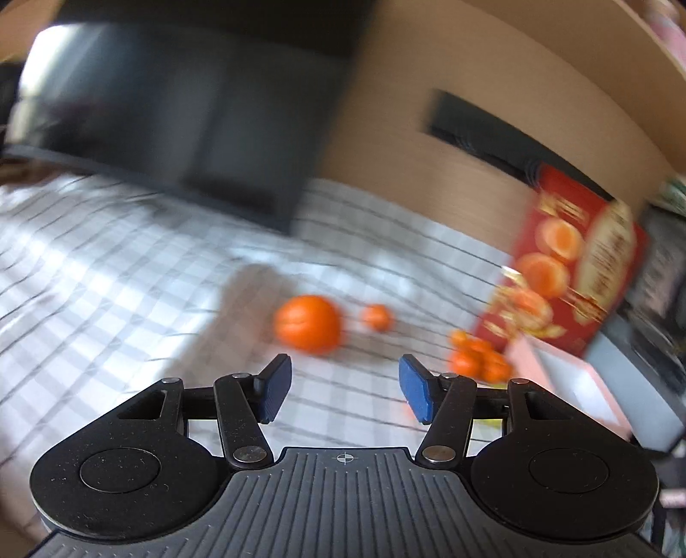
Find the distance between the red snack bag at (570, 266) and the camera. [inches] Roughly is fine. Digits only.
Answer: 18
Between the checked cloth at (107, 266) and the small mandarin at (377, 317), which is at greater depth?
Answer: small mandarin
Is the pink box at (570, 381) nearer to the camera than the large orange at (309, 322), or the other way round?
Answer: large orange
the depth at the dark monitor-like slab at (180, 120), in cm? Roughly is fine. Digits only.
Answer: 37
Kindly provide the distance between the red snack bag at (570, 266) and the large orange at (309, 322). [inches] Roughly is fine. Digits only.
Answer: 18
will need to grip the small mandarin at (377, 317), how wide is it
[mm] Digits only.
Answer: 49
